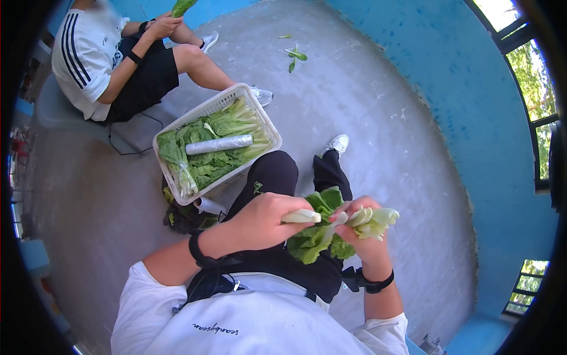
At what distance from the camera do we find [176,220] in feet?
2.795

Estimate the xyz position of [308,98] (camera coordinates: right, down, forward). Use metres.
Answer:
(0.144, -0.452, 1.117)

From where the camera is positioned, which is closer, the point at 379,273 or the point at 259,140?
the point at 379,273

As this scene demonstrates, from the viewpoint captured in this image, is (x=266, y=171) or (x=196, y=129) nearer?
(x=266, y=171)

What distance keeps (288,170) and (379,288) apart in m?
0.386

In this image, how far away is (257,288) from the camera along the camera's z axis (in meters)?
0.347

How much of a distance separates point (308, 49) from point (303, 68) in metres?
0.212

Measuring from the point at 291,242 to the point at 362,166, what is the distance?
35.02 inches

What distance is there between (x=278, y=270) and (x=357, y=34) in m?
1.858

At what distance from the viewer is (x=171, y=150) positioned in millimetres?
666

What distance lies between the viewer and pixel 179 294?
23.7cm

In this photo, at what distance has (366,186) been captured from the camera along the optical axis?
1103 mm

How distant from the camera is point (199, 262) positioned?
0.815 ft

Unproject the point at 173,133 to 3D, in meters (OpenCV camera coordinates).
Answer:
(-0.522, -0.162, 0.715)

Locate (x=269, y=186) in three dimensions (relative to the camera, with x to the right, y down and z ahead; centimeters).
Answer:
(-4.4, 4.8, 47.7)

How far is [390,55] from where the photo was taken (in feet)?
4.104

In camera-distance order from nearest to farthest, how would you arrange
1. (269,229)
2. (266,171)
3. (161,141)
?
(269,229) → (266,171) → (161,141)

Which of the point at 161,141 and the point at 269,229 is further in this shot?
the point at 161,141

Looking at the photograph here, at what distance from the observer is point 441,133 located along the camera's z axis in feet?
4.205

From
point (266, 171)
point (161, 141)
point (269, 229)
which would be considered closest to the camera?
point (269, 229)

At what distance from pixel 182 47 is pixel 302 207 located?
26.93 inches

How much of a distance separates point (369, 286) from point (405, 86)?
169.3cm

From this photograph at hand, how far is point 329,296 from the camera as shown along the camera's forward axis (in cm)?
44.1
